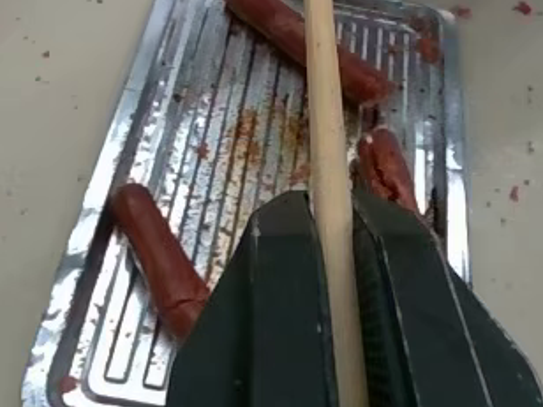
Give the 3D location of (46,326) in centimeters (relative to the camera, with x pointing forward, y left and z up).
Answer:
(22.4, 7.3, -4.0)

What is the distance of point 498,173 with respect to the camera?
274 mm

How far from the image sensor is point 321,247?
0.079 m

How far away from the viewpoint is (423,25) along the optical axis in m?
0.317

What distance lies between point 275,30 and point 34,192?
0.120 m

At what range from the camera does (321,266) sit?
7.5cm

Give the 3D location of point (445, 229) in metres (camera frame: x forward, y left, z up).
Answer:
(0.253, -0.063, -0.010)

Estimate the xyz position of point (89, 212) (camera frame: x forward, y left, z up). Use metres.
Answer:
(0.246, 0.065, -0.003)

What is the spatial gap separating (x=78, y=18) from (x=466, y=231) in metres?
0.198

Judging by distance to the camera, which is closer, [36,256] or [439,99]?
[36,256]

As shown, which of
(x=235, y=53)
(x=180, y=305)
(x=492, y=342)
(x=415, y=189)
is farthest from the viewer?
(x=235, y=53)

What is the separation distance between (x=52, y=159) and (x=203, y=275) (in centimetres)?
8.1

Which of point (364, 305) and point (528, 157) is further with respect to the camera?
point (528, 157)

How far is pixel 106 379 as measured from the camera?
21.7 centimetres

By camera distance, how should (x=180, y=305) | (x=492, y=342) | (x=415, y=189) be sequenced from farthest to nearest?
(x=415, y=189) → (x=180, y=305) → (x=492, y=342)

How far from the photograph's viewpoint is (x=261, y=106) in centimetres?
28.5

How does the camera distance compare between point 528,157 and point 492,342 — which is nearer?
point 492,342

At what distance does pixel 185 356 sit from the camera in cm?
6.7

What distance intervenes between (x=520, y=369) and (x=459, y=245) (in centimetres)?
18.8

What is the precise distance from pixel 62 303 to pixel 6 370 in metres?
0.027

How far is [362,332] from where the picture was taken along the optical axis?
7.5 centimetres

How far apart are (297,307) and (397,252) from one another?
14 millimetres

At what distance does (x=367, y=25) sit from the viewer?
31.3cm
